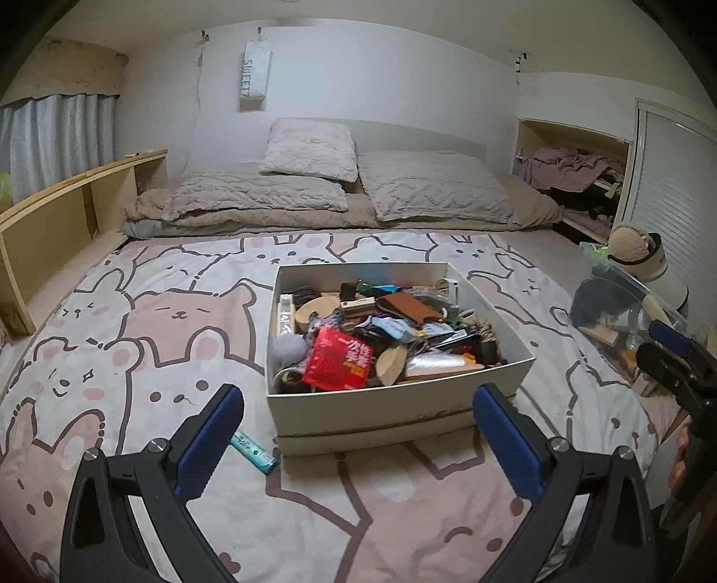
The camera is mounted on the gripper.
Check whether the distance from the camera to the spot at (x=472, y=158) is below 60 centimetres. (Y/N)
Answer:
N
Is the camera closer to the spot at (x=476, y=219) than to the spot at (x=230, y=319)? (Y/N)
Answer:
N
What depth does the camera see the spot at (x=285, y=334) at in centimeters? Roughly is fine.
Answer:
33 centimetres
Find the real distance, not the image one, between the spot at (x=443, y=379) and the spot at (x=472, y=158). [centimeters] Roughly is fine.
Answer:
132 centimetres
